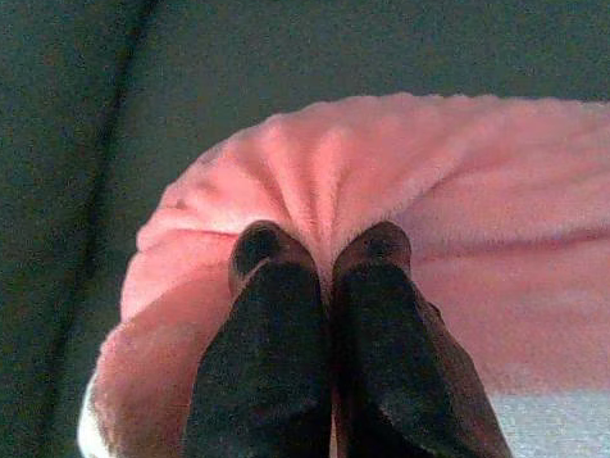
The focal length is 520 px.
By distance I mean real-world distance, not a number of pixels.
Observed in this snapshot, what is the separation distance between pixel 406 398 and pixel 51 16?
305 mm

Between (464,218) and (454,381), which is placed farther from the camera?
(464,218)

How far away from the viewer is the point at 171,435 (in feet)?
0.240

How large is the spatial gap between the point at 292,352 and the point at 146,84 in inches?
13.70

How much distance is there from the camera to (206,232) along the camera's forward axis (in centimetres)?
11.7

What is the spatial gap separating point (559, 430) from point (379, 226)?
0.156 feet

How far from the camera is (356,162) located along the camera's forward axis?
10.9 centimetres

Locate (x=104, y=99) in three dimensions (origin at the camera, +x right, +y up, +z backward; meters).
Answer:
(-0.131, 0.085, -0.333)

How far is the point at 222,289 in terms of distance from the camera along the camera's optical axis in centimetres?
10.3

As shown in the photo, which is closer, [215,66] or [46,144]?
[46,144]

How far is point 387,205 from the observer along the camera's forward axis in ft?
0.341

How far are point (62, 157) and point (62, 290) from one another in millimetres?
74

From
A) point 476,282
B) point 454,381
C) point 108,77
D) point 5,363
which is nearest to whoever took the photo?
point 454,381

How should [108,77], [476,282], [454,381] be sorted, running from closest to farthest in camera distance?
[454,381], [476,282], [108,77]

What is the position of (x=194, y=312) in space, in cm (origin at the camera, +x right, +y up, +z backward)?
(-2.1, -1.5, -9.6)

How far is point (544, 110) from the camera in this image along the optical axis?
0.124 meters

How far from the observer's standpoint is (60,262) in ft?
0.905

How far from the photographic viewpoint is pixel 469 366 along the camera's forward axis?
0.067m

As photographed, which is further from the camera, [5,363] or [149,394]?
[5,363]

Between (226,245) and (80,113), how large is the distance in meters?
0.235

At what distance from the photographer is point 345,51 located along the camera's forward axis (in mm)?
375

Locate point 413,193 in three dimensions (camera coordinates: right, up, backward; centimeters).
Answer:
(2.2, 0.7, -10.9)

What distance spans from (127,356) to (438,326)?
4.9 centimetres
